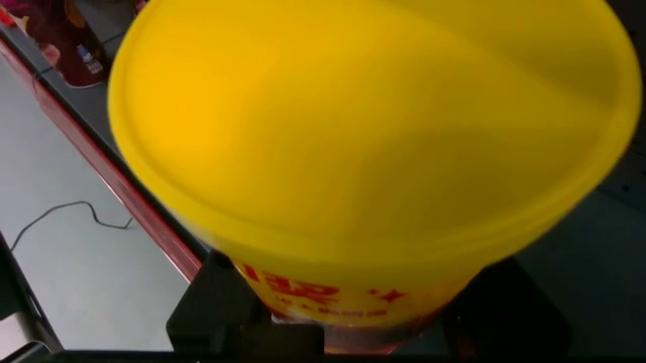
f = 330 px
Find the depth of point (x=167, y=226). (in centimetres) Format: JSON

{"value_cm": 29.6}

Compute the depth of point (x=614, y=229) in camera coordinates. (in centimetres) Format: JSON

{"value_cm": 26.3}

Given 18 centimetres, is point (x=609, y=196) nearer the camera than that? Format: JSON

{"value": false}

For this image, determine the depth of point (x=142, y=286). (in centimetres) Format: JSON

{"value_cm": 117.3}

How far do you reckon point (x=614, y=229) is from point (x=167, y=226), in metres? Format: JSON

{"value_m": 0.374}

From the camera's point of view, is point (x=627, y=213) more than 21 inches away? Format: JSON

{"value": false}

